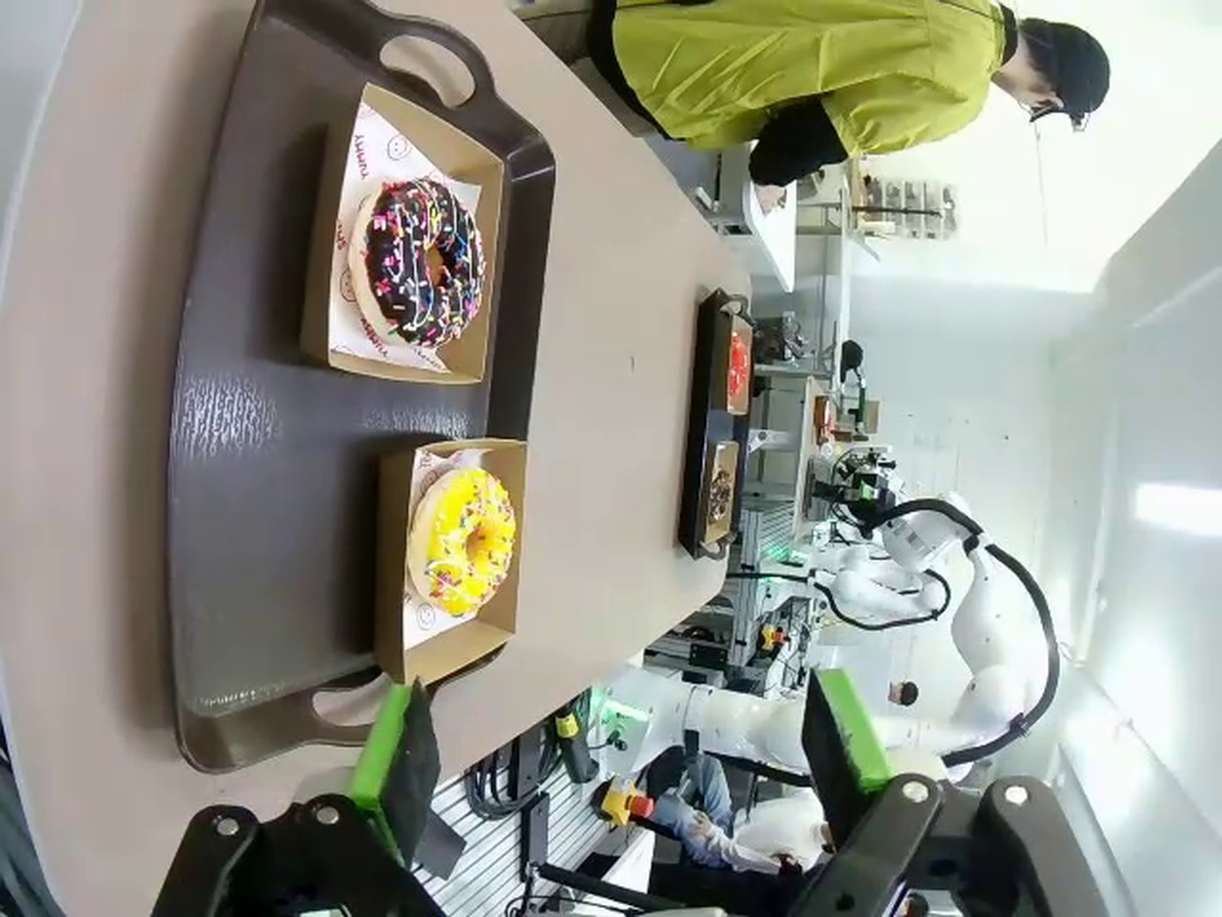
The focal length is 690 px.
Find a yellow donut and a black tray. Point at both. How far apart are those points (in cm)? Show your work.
Yellow donut: at (461, 539), depth ≈ 41.8 cm
Black tray: at (277, 434), depth ≈ 31.6 cm
Difference across the image ≈ 9.5 cm
Depth difference = 41.8 - 31.6 = 10.2 cm
Total distance = sqrt(difference across the image^2 + depth difference^2) = sqrt(9.5^2 + 10.2^2) = 13.9 cm
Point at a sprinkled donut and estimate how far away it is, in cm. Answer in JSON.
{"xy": [417, 253], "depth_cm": 33.6}
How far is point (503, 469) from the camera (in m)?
0.48
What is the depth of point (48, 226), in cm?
18.8
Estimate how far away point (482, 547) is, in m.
0.44
